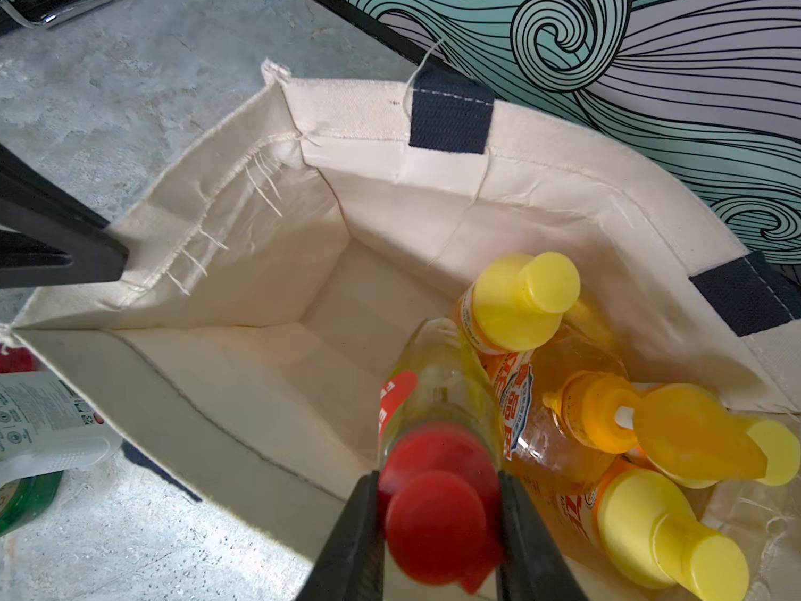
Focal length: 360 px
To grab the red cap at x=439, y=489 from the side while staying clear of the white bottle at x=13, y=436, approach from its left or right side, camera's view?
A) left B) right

B

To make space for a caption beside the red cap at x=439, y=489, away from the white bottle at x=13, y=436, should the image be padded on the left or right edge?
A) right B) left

A

